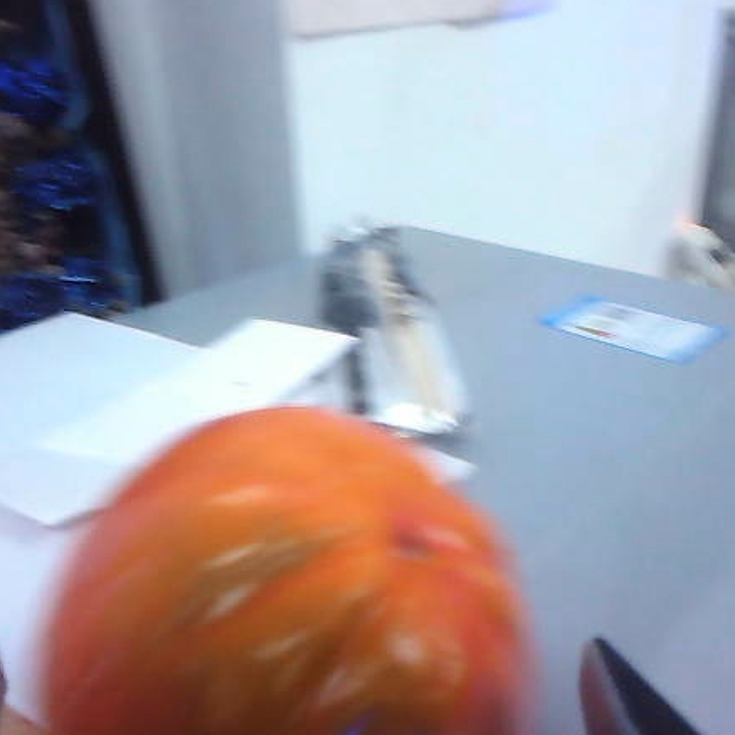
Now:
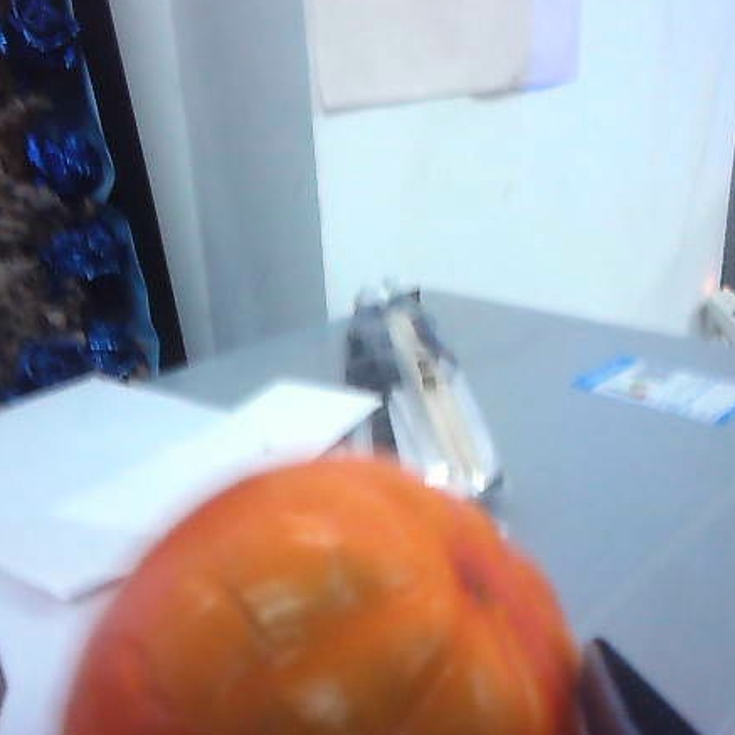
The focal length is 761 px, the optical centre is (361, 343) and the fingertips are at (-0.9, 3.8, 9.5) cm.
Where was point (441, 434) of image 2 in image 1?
[414, 371]
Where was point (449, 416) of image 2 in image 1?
[422, 353]
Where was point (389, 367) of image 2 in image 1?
[364, 304]
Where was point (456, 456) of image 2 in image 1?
[429, 392]
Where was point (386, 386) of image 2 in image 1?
[362, 322]
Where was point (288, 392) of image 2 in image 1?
[264, 329]
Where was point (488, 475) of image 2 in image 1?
[459, 410]
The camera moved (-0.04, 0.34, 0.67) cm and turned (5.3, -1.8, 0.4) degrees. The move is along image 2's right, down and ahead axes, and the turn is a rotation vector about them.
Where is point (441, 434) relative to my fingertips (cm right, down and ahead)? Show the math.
Same point in image 1: (414, 371)
Lens distortion: small
With the camera's turn undone = (414, 371) rotated by (-5.3, 1.8, -0.4) degrees = (439, 442)
Shift in y = 442 - 434 = 8 px, too small to triangulate
Estimated depth ≈ 27.3 cm
Right of the camera = (x - centre x) × depth / focal length = (441 - 361) × 27.3 / 761 = 2.9 cm
Down from the camera = (y - centre y) × depth / focal length = (434 - 343) × 27.3 / 761 = 3.3 cm
From the fingertips = (right, down, depth) - fingertips = (2.9, 3.3, 27.3) - (-0.9, 3.8, 9.5) = (3.8, -0.5, 17.8) cm
Between the fingers? no
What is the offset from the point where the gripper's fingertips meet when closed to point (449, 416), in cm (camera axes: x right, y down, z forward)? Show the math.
Same point in image 1: (422, 353)
Lens distortion: small
With the camera's turn undone = (422, 353) rotated by (-5.3, 1.8, -0.4) degrees = (447, 423)
Shift in y = 423 - 416 = 7 px, too small to triangulate
Estimated depth ≈ 28.5 cm
Right of the camera = (x - centre x) × depth / focal length = (449 - 361) × 28.5 / 761 = 3.3 cm
Down from the camera = (y - centre y) × depth / focal length = (416 - 343) × 28.5 / 761 = 2.7 cm
From the fingertips = (right, down, depth) - fingertips = (3.3, 2.7, 28.5) - (-0.9, 3.8, 9.5) = (4.2, -1.1, 19.0) cm
Between the fingers? no
